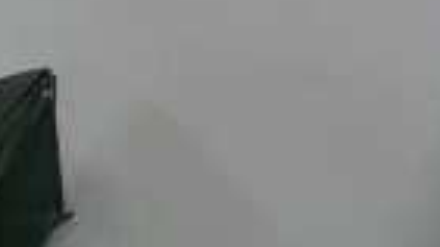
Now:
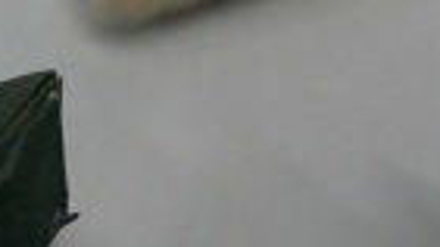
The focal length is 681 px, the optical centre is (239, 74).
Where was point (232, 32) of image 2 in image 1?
out of view
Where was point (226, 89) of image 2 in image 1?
out of view
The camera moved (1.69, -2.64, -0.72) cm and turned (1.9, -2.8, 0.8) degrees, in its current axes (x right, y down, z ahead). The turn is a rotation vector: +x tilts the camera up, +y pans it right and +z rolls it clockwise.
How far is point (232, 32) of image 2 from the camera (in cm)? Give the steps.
In image 1: out of view, so can't triangulate
Depth by eye ≈ 14.8 cm
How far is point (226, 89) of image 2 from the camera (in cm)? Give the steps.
In image 1: out of view, so can't triangulate
Depth by eye ≈ 14.1 cm
